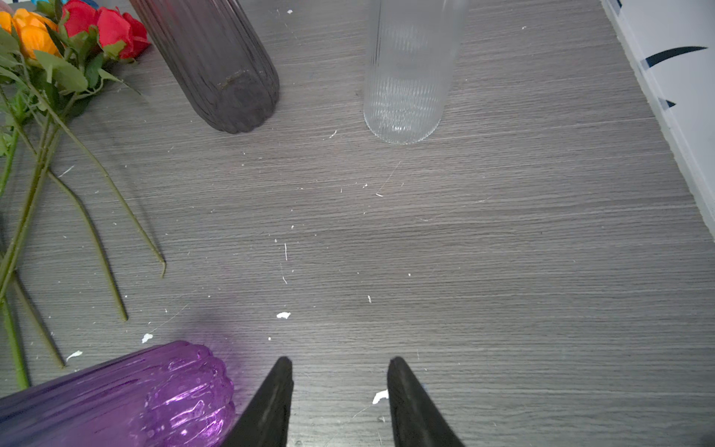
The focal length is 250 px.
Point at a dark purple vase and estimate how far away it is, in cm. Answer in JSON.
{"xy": [202, 33], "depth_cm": 20.8}
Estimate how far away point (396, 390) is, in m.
0.09
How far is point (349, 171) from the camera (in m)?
0.27
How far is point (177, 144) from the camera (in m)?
0.31
